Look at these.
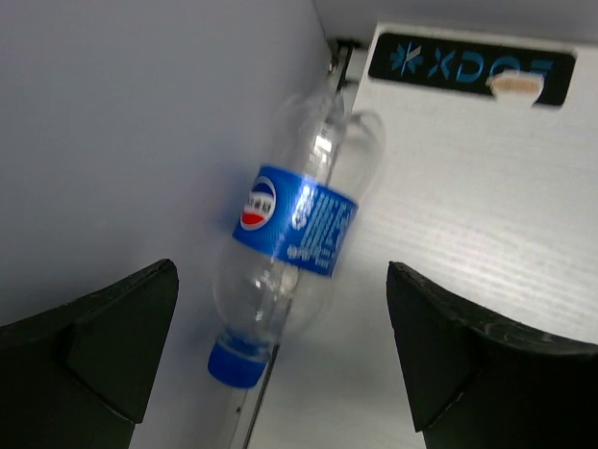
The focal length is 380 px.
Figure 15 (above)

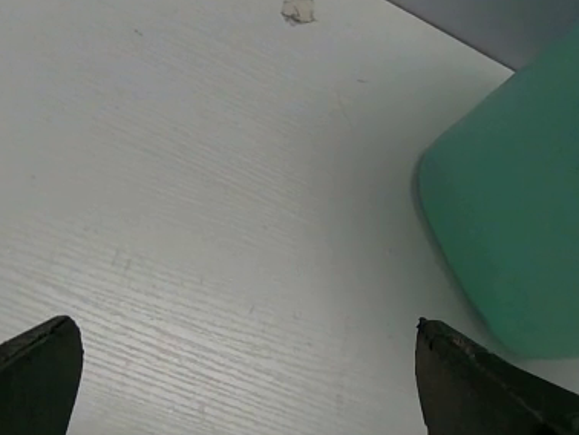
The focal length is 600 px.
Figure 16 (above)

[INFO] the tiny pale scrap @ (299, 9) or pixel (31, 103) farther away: the tiny pale scrap @ (299, 9)
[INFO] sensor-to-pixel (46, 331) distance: 12.6 cm
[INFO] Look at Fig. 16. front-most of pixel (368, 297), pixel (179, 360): pixel (179, 360)
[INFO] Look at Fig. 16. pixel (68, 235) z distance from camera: 34.1 cm
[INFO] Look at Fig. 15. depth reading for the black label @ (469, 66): 21.9 cm
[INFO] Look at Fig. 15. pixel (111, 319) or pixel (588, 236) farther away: pixel (588, 236)
